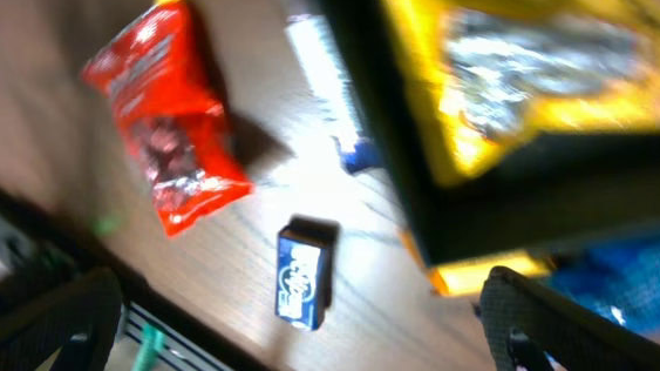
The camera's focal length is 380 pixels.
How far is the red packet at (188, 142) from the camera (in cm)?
28.5
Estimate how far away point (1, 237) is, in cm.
42.6
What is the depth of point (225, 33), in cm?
27.2
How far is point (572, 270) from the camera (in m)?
0.212
